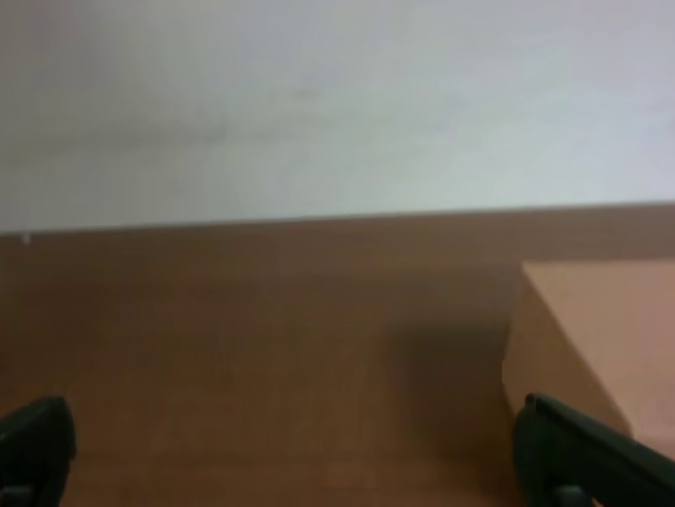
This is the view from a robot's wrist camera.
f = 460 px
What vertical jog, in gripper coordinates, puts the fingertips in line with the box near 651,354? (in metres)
Down: 0.064 m.

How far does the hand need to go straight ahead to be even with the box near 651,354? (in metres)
0.101 m.

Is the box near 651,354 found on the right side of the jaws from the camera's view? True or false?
True.

